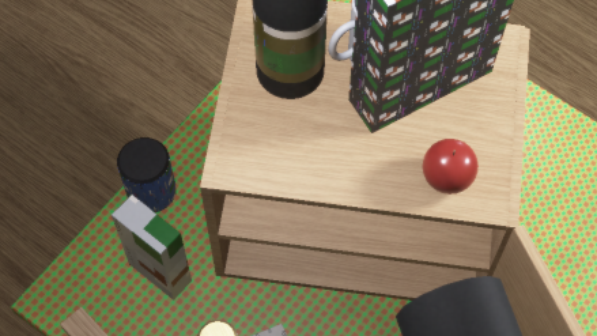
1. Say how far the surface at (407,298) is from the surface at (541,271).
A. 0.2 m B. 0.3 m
B
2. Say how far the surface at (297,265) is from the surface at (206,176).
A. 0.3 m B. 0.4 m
A
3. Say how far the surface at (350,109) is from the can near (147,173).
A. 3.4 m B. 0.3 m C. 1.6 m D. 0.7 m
B
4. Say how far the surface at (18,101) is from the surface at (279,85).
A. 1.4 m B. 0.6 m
A
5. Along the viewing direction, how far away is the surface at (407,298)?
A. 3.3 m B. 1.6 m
B
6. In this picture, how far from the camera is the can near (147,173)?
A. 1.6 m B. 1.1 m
A
